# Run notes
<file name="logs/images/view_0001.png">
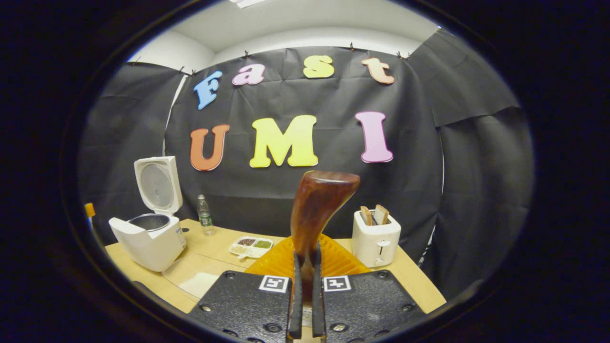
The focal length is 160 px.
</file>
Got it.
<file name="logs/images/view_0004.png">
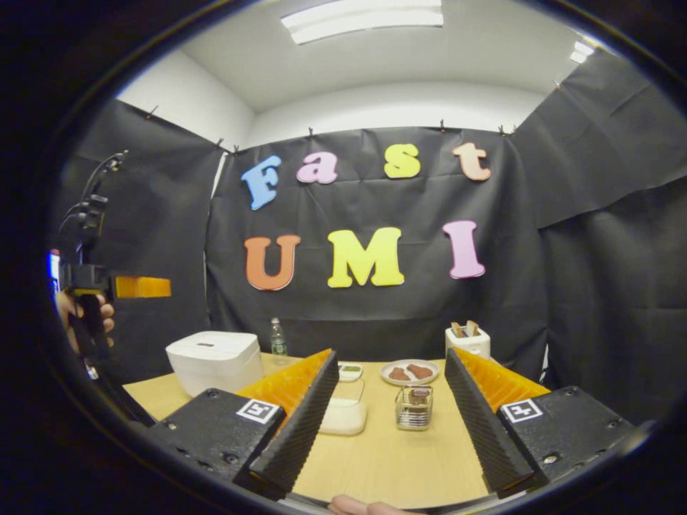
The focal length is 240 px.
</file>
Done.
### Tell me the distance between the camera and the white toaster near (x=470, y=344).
54.9 cm

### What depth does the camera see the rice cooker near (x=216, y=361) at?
44.2 cm

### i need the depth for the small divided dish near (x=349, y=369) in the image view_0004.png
76.6 cm

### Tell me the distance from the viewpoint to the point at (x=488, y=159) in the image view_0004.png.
100.6 cm

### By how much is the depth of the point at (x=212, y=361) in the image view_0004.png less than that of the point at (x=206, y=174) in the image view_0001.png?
32.2 cm

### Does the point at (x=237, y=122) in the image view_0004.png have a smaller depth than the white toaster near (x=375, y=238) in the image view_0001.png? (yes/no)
no

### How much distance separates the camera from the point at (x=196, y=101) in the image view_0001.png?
76.0 cm

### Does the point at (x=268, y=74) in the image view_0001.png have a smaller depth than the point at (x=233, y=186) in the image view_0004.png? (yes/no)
yes

